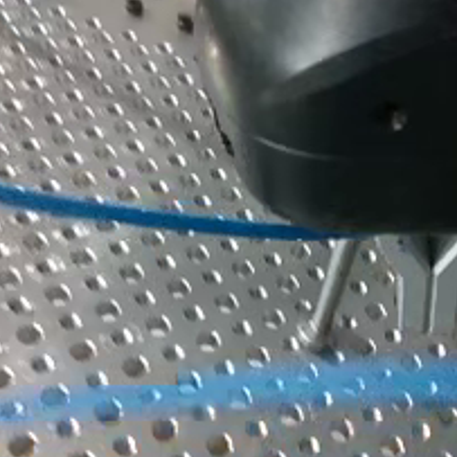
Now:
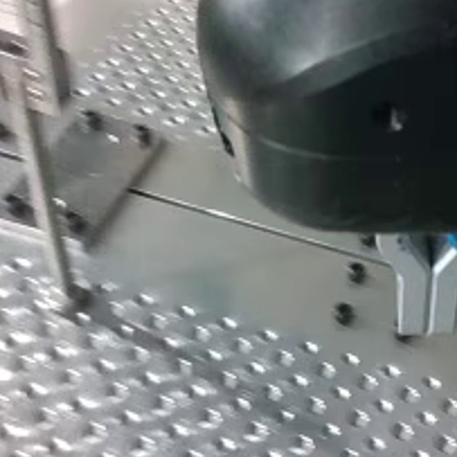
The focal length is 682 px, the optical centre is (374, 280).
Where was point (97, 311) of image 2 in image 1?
out of view
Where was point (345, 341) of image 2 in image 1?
[130, 21]
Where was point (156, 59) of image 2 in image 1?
out of view
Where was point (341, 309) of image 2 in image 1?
[131, 0]
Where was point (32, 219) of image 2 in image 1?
out of view
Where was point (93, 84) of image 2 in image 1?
out of view
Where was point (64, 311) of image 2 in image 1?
out of view
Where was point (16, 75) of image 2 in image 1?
out of view
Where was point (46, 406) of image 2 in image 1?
out of view
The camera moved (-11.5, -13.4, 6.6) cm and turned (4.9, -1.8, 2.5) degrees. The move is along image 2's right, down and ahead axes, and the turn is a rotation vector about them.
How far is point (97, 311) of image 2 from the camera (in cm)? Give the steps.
In image 1: out of view, so can't triangulate
Depth: about 31.4 cm
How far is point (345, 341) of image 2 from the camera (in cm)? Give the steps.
In image 1: (130, 21)
Lens distortion: small
Without the rotation = (130, 21) rotated by (-4.9, 1.8, -2.5) degrees = (151, 98)
Shift in y = 98 - 341 = -243 px
Pixels from centre = 98 - 280 = -182 px
Depth = (focal length * move down - pixels from centre * move ahead) / shift = (682 * (-13.4) - (-182) * 6.6) / (-243) = (-9138.8 - (-1201.2)) / (-243) = -7937.6 / (-243) = 32.7 cm
